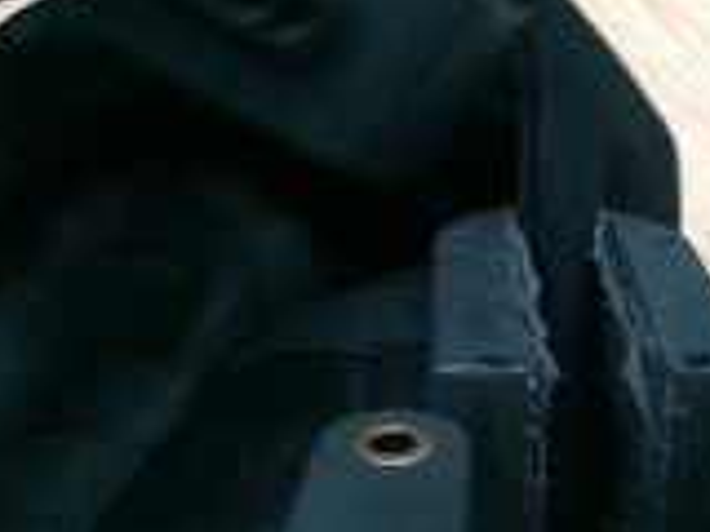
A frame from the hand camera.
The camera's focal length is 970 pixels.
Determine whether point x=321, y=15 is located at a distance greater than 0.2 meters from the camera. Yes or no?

no

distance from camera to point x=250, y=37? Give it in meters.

~0.085 meters

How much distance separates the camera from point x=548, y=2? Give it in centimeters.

~11.8 centimeters

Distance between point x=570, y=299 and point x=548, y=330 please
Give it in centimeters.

~0.5 centimeters

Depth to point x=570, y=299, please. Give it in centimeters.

~9.5 centimeters

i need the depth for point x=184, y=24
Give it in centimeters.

~8.5 centimeters

